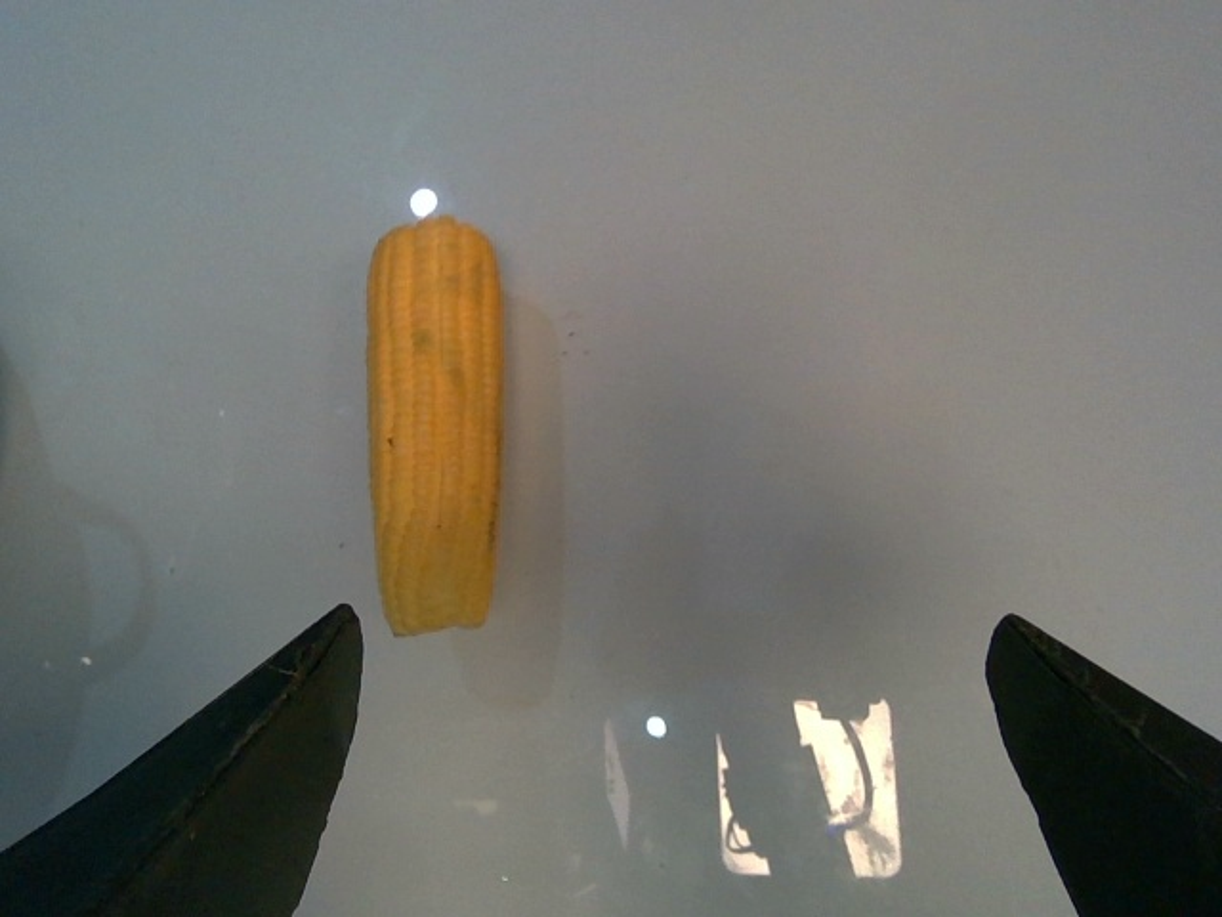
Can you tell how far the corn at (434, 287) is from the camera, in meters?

0.28

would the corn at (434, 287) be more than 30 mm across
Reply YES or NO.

YES

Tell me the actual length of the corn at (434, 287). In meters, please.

0.15

